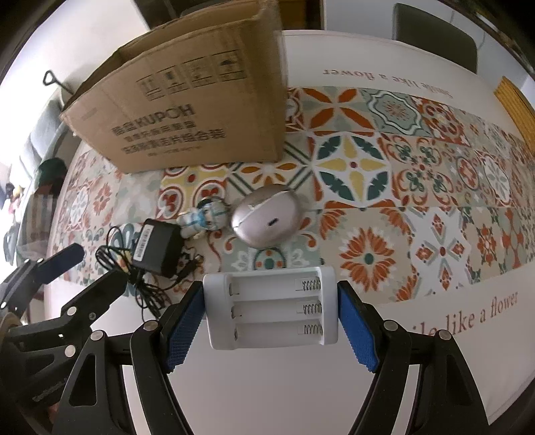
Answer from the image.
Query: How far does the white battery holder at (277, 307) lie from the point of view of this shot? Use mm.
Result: 110 millimeters.
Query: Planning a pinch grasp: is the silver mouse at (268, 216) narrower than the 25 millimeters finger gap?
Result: No.
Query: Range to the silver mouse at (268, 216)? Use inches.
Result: 6.5 inches.
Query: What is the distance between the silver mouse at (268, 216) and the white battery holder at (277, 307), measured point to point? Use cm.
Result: 7.8 centimeters.
